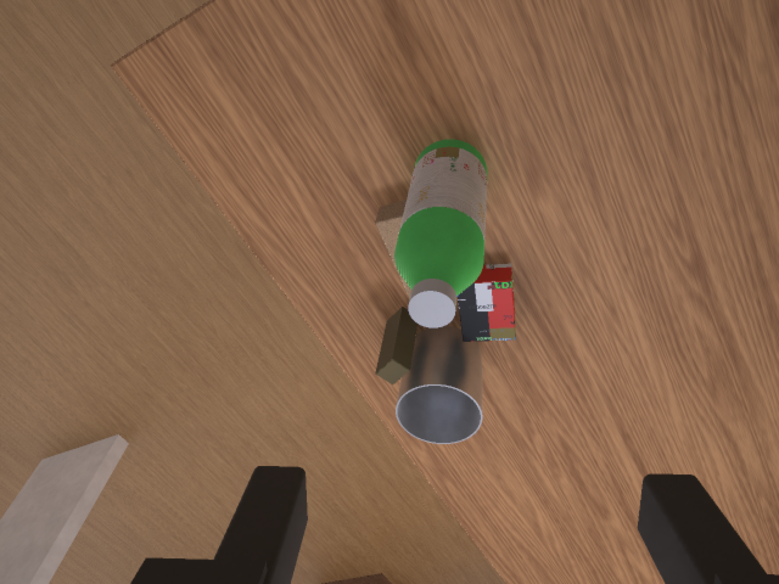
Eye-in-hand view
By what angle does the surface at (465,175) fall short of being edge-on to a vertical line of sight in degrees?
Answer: 0
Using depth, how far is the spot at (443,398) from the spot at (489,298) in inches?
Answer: 6
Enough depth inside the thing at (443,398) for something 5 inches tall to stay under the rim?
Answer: no
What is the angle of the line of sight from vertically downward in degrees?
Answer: 38
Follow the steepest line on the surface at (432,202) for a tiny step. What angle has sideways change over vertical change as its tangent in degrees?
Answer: 0
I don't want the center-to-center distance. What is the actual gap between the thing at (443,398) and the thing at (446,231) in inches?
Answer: 5
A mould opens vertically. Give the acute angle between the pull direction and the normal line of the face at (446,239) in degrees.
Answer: 64
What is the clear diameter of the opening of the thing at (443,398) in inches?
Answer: 3
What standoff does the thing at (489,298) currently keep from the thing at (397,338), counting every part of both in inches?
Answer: 2
